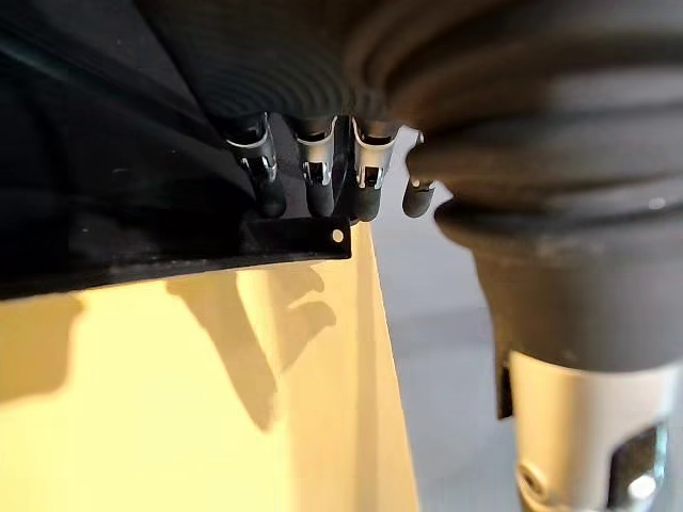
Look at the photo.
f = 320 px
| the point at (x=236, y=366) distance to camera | 12 cm |
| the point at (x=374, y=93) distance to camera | 7 cm |
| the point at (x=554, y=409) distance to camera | 5 cm |
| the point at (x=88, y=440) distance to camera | 8 cm |
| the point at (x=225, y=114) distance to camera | 8 cm |
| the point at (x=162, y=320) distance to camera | 10 cm |
